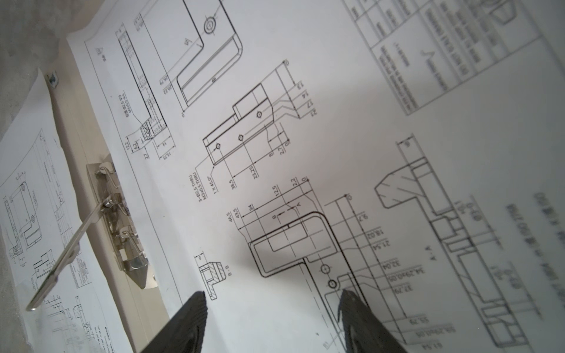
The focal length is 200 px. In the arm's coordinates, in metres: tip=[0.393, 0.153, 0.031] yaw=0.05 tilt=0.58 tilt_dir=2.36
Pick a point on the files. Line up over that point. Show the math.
Files: pixel (305, 137)
Spot straight below the gripper: (285, 281)
Offset right in the image ≈ 0.011 m
Offset up in the image ≈ 0.074 m
Image right, in the arm's axes = (cos(yaw), sin(yaw)) = (cos(0.05), sin(0.05)) = (0.999, 0.050)
Image up, in the arm's axes = (-sin(yaw), cos(yaw)) = (-0.050, 0.999)
Move = offset right × image right + offset up × image up = 0.011 × (0.999, 0.050) + 0.074 × (-0.050, 0.999) = (0.007, 0.074) m
Goal = tip + move = (0.393, 0.153) + (0.007, 0.074) = (0.400, 0.227) m
Distance to move = √(0.007² + 0.074²) = 0.074 m
Lined up to begin with (within 0.02 m)? 0.074 ≥ 0.02, so no
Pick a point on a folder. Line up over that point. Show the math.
Folder: pixel (79, 122)
Spot straight below the gripper: (285, 281)
Offset right in the image ≈ -0.196 m
Offset up in the image ≈ 0.101 m
Image right, in the arm's axes = (cos(yaw), sin(yaw)) = (cos(0.05), sin(0.05)) = (0.999, 0.050)
Image up, in the arm's axes = (-sin(yaw), cos(yaw)) = (-0.050, 0.999)
Move = offset right × image right + offset up × image up = -0.196 × (0.999, 0.050) + 0.101 × (-0.050, 0.999) = (-0.201, 0.091) m
Goal = tip + move = (0.393, 0.153) + (-0.201, 0.091) = (0.192, 0.244) m
Distance to move = √((-0.201)² + 0.091²) = 0.221 m
Lined up to begin with (within 0.02 m)? 0.221 ≥ 0.02, so no
